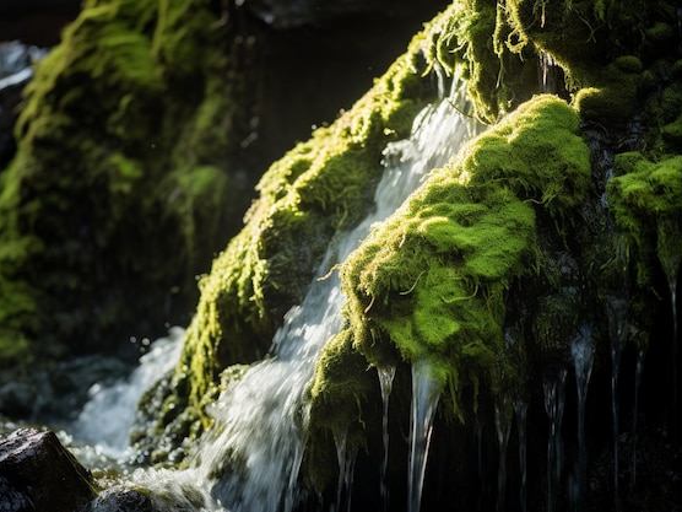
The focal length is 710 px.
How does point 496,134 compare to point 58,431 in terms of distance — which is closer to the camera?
point 496,134

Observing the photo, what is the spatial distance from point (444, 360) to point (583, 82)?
6.78ft

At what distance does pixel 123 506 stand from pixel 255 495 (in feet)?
2.80

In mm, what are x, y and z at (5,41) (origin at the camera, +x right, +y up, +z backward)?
(-7944, 5084, -16780)

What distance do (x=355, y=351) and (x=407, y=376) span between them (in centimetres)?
33

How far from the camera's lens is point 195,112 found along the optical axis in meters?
10.3

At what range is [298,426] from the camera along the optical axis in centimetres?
423

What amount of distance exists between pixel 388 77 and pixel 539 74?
1852 millimetres

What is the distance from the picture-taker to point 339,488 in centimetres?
408

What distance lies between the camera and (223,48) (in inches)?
401

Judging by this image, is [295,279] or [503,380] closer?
[503,380]

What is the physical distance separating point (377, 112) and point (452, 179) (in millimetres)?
1972

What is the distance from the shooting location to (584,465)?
4095 millimetres

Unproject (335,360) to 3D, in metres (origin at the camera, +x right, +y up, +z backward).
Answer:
(-0.03, -0.60, -4.04)

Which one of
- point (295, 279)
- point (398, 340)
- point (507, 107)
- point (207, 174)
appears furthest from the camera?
point (207, 174)

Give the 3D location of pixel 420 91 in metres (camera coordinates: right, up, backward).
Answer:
(0.68, 1.42, -6.10)

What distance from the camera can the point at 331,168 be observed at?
6.01m

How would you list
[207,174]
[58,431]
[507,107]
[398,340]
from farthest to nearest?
1. [207,174]
2. [58,431]
3. [507,107]
4. [398,340]

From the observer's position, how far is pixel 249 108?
9.92 metres

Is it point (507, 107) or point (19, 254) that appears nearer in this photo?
point (507, 107)

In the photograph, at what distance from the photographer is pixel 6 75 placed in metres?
12.5

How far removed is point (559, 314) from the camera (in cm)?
386

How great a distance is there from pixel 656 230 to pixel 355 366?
5.91 ft
